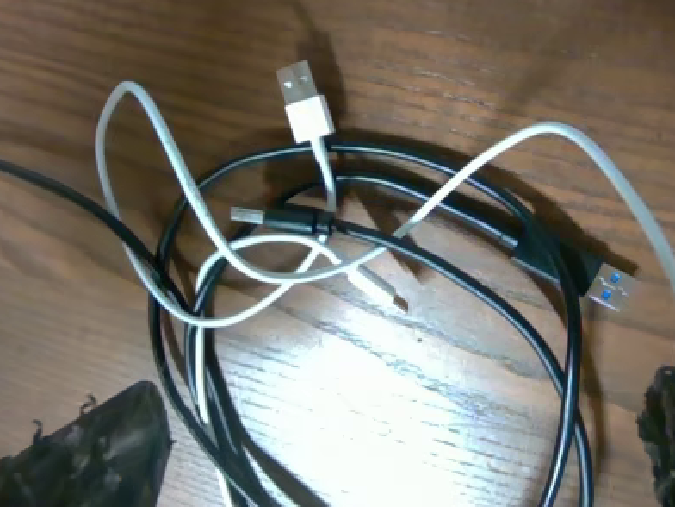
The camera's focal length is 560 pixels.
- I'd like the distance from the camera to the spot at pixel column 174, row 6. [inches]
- 8.3 in
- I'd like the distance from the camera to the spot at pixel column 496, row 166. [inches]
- 7.3 in
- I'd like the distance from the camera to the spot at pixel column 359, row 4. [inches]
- 7.4 in
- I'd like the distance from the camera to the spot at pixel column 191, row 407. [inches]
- 9.6 in
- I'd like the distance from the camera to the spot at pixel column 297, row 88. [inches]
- 7.5 in
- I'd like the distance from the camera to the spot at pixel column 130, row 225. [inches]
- 9.3 in
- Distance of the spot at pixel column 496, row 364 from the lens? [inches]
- 7.9 in
